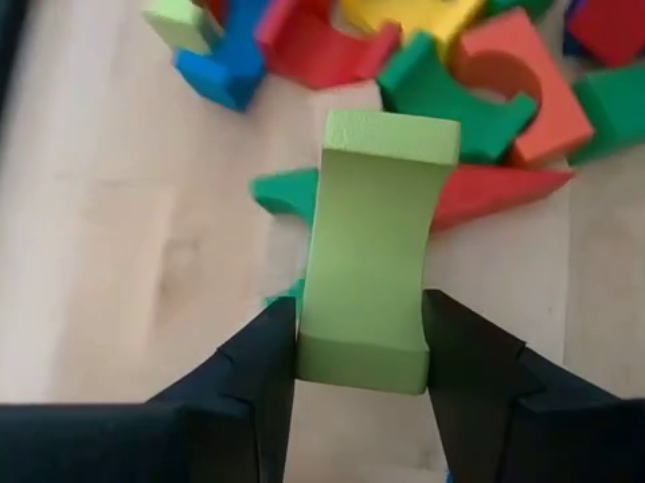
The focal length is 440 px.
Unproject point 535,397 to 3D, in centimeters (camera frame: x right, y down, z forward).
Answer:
(2.9, 2.1, 5.9)

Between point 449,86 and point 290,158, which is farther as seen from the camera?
point 290,158

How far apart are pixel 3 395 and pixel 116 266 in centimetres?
8.8

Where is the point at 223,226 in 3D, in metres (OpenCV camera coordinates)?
(-0.049, -0.008, 0.215)

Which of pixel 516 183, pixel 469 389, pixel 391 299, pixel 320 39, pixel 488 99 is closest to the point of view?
pixel 469 389

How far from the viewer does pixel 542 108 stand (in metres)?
0.172

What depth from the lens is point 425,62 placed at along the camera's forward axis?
0.186 m

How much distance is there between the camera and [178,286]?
21.3 centimetres

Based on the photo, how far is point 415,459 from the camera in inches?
7.25

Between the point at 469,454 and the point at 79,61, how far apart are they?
10.77 inches

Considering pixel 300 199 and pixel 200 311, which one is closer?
pixel 300 199

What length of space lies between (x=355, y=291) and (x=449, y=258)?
107 millimetres

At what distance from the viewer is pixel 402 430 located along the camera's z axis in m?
0.187

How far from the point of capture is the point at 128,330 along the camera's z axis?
0.697 ft

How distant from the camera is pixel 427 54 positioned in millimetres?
185

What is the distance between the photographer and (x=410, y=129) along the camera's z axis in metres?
0.091

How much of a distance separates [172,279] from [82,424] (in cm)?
18.7

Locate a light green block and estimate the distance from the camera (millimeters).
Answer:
(370, 254), 104 millimeters
